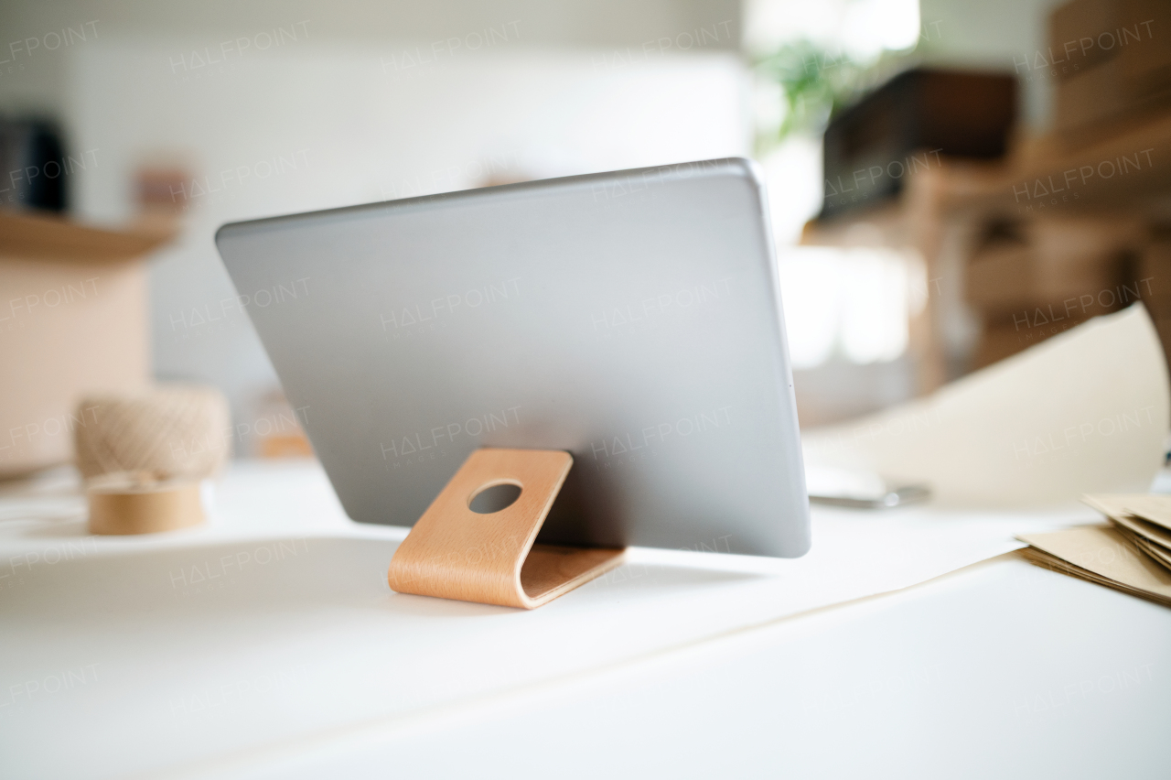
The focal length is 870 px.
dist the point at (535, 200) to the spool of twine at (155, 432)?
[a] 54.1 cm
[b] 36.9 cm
b
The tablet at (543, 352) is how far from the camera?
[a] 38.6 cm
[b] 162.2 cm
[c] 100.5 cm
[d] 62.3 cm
a
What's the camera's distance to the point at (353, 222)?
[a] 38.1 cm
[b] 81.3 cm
a
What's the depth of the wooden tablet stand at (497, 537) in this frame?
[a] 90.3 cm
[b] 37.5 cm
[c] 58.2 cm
b
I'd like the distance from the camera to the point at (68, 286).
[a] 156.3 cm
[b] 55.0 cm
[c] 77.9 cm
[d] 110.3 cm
c
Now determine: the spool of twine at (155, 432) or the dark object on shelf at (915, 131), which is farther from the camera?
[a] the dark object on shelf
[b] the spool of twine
a
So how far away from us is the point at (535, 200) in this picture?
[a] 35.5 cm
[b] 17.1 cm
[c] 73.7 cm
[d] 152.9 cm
a
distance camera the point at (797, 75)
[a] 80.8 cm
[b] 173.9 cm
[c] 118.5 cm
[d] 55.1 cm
b
